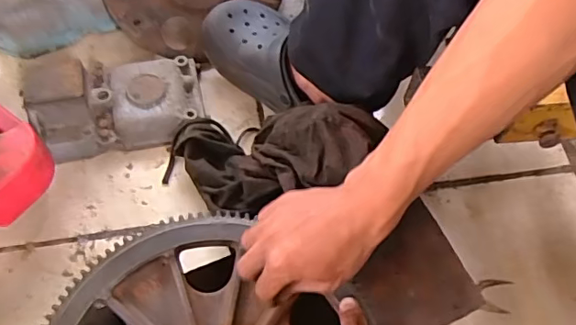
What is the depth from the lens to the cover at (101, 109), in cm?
67.3
